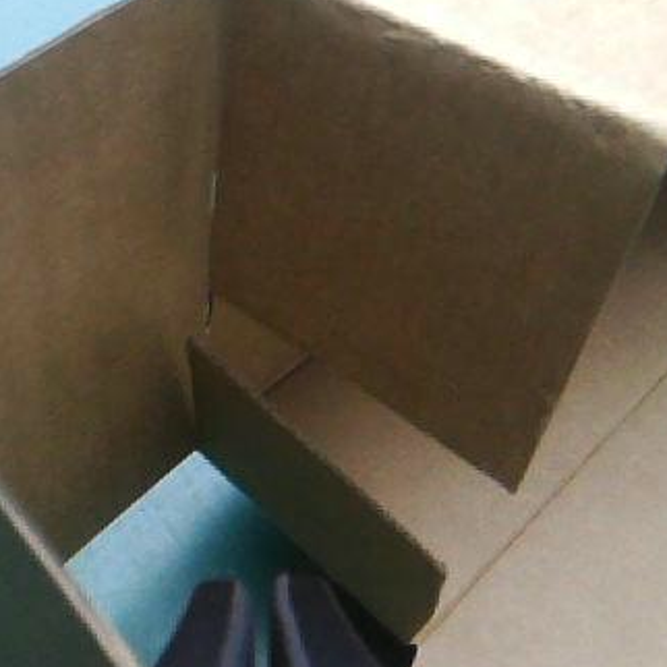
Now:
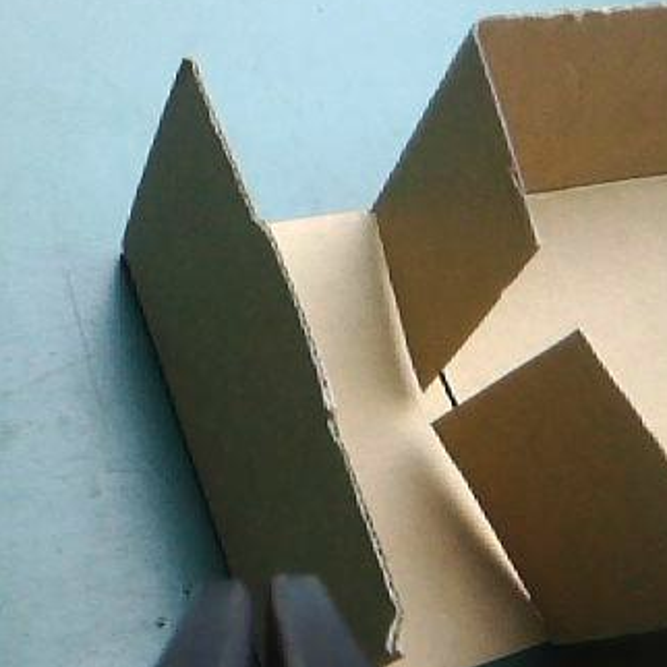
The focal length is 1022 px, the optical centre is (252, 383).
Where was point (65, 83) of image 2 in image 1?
out of view
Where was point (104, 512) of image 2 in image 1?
out of view
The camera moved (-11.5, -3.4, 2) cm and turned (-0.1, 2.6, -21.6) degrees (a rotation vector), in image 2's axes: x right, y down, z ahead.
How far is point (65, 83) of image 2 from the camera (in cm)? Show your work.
Match in image 1: out of view, so can't triangulate
Estimated depth ≈ 41.7 cm
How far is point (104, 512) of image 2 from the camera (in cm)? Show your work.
Match in image 1: out of view, so can't triangulate
Estimated depth ≈ 34.3 cm
